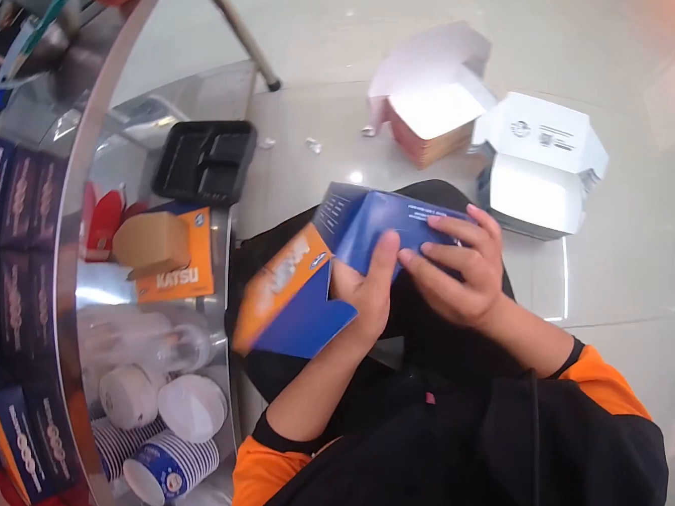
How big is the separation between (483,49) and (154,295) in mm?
843

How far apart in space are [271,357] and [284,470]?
244 mm

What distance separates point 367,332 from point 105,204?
26.38 inches

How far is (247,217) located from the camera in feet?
2.347

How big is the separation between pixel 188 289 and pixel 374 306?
1.536 ft

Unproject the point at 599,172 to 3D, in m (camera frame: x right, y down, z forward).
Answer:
(0.514, -0.166, 0.437)

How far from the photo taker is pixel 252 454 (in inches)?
11.74

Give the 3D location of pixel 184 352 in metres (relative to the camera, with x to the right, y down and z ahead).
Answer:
(-0.310, 0.196, 0.548)

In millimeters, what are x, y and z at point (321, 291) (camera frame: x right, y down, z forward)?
(-12, 29, 234)

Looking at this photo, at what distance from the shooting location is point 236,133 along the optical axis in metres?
0.563

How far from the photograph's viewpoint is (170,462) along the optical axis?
1.343ft

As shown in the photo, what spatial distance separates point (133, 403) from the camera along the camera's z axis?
17.30 inches

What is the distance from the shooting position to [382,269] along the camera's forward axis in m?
0.229

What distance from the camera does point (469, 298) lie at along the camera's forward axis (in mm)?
227

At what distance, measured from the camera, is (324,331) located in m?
0.216

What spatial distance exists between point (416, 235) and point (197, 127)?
554 millimetres

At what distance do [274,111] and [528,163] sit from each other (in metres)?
0.612

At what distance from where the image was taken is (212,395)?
0.502 meters
